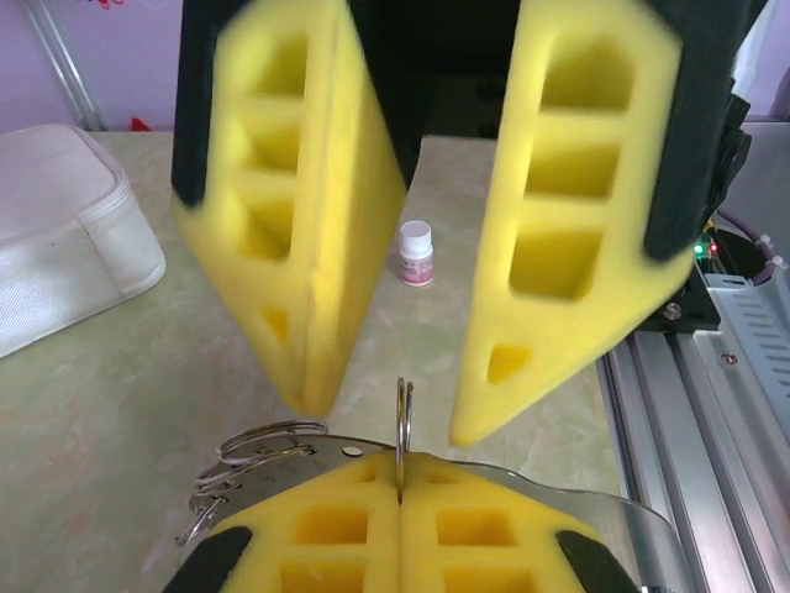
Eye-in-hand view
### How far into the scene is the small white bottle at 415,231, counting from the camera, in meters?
0.398

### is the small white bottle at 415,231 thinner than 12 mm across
no

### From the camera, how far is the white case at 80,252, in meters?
0.384

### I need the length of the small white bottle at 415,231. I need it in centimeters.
5.6

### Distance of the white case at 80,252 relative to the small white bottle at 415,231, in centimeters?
26.9

